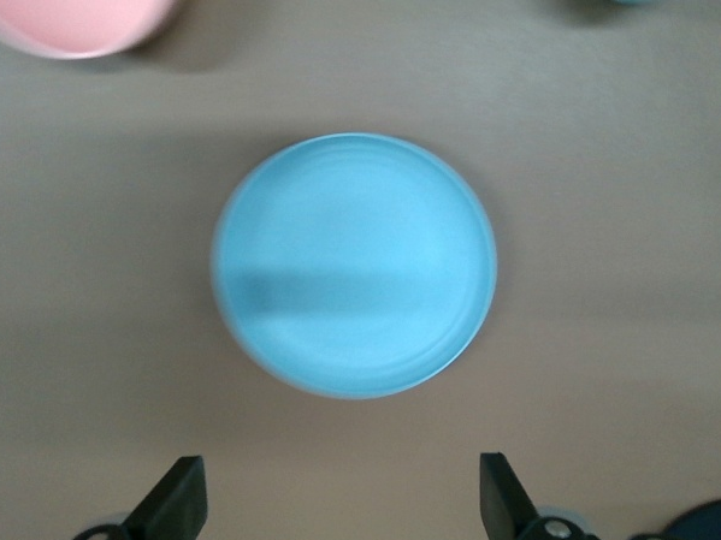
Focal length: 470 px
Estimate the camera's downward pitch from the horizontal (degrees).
~72°
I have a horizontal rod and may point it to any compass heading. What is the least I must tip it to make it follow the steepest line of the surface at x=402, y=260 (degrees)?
~1°
